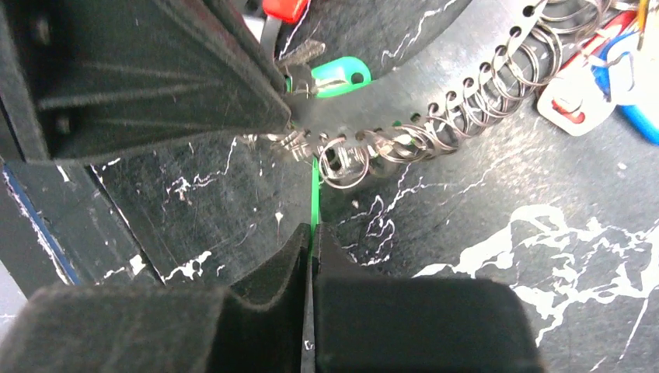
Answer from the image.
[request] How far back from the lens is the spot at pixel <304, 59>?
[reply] 6.3 inches.
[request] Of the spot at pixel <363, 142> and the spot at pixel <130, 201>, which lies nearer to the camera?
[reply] The spot at pixel <363, 142>.
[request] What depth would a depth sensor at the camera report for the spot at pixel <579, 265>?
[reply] 5.8 inches.
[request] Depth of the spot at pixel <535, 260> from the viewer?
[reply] 5.9 inches.
